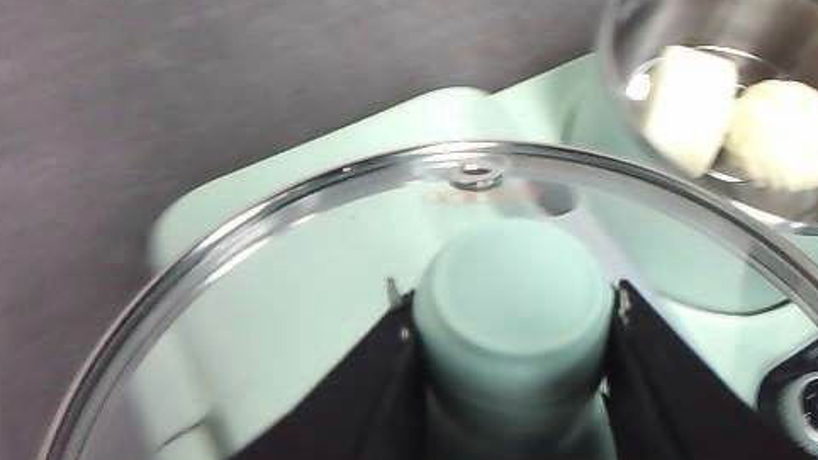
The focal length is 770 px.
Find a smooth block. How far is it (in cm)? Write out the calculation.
Pixel: (691, 102)
Opposite edges: (646, 102), (730, 121)
Size in the image = √((730 − 646)² + (121 − 102)²) = 86 px
Actual size ≈ 4.0 cm
Depth = focal length × actual size / size in the image = 770 × 4.0 / 86 = 35.8 cm
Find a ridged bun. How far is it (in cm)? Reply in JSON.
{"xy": [788, 133], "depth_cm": 35.4}
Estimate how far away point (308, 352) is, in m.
0.168
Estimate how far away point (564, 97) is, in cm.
42.0
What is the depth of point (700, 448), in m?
0.077
